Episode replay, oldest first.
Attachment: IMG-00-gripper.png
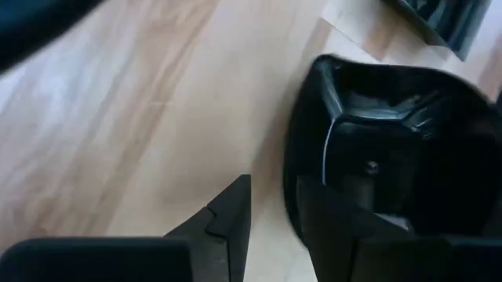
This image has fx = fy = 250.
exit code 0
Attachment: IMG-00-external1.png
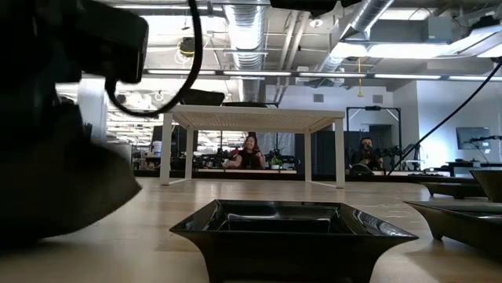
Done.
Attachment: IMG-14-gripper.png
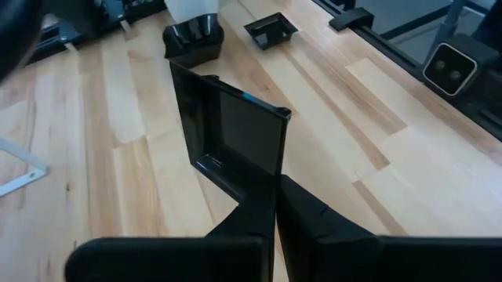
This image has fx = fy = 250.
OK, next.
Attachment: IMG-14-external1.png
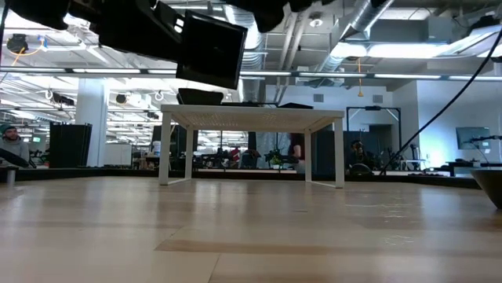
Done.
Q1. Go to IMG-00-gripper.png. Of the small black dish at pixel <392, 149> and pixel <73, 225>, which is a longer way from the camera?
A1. The small black dish at pixel <392, 149>

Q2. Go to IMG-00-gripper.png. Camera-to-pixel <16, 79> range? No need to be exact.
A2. 3 inches

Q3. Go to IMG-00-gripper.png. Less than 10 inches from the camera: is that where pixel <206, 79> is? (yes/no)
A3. Yes

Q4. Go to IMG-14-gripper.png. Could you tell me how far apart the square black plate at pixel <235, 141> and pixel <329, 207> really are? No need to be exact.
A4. 2 inches

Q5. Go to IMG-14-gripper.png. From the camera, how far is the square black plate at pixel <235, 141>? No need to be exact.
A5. 4 inches

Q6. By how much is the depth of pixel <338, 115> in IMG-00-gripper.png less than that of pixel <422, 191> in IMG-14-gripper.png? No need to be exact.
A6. 4 inches

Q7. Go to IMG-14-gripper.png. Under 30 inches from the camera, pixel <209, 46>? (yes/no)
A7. Yes

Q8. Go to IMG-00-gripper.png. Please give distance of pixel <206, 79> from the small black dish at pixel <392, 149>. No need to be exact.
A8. 4 inches

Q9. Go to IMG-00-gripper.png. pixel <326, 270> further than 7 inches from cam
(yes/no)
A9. No

